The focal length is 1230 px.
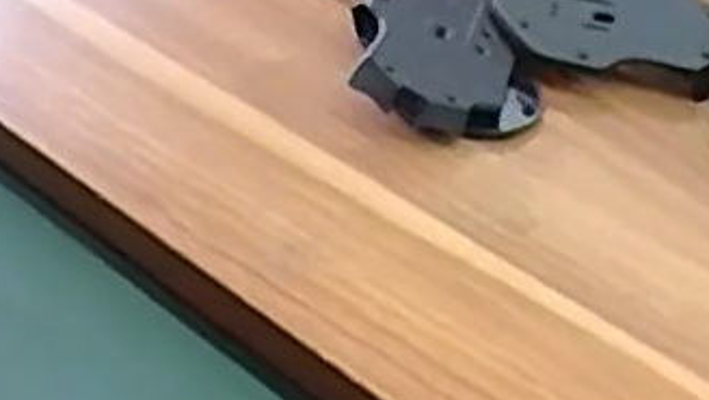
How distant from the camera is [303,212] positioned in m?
0.512

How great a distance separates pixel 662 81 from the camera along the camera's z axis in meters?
0.599

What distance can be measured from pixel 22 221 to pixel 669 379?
290 millimetres

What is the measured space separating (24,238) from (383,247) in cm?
17.0

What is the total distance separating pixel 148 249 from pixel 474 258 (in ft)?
0.444

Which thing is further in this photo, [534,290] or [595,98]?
[595,98]

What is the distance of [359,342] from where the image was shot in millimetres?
467

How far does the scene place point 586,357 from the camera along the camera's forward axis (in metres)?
0.459

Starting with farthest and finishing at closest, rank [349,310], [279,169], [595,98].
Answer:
[595,98]
[279,169]
[349,310]

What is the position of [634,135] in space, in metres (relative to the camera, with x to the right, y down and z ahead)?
(0.131, -0.030, 0.580)

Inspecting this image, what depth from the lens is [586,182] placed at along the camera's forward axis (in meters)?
0.554

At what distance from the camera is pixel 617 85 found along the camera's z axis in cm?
59.9

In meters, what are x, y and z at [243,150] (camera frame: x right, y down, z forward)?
(-0.049, -0.022, 0.539)

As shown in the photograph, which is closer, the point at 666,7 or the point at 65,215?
the point at 65,215

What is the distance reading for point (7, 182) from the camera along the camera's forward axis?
562 mm

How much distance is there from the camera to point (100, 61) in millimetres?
581

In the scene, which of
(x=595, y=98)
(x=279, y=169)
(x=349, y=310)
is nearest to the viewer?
(x=349, y=310)

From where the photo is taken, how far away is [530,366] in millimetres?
454

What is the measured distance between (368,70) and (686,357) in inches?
7.50

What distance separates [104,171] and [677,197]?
9.95 inches

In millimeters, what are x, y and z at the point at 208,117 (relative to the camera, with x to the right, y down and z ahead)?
(-66, -37, 554)

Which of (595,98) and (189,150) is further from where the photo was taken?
(595,98)

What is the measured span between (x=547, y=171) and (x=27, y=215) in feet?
0.777
